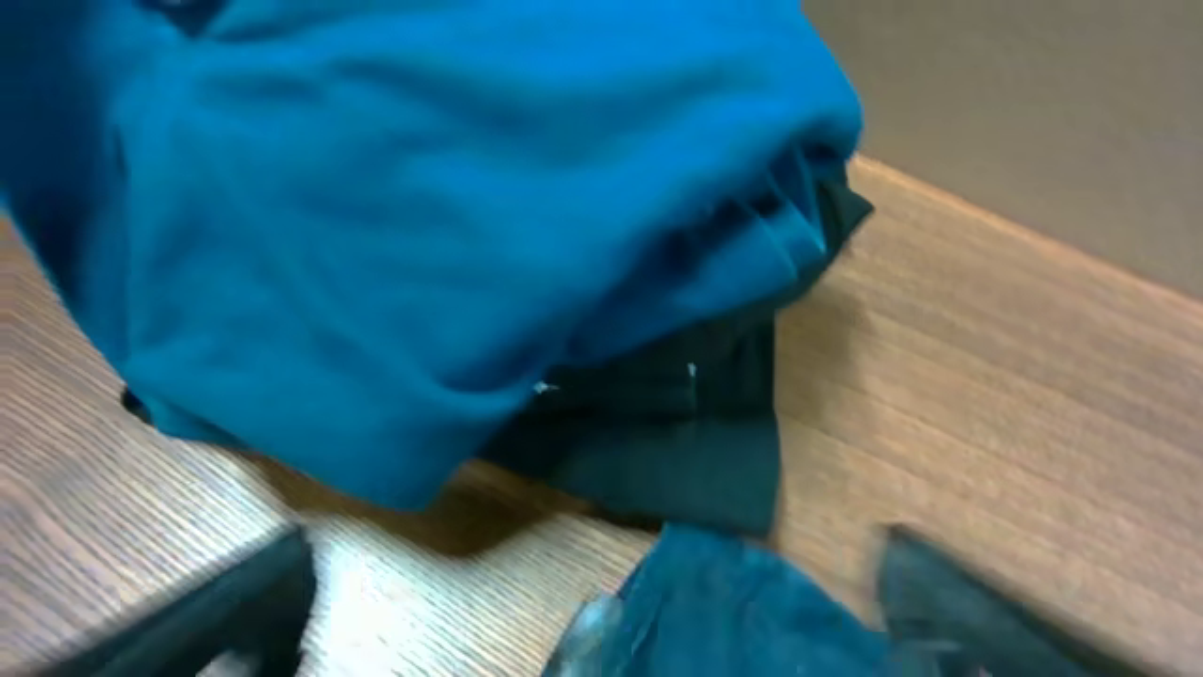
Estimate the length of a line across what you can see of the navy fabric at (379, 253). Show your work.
Physical span ≈ 23.0 cm
Edges: (36, 253), (828, 253)
Span in pixels = 828 - 36 = 792 px
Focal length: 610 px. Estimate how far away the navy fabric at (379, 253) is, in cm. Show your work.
Distance from the camera = focal length · physical span / span in pixels = 610 · 23.0 / 792 = 17.7 cm
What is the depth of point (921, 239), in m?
0.323
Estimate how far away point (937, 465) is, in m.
0.257
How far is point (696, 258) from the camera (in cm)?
18.0
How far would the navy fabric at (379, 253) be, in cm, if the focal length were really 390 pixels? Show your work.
Distance from the camera = focal length · physical span / span in pixels = 390 · 23.0 / 792 = 11.3 cm
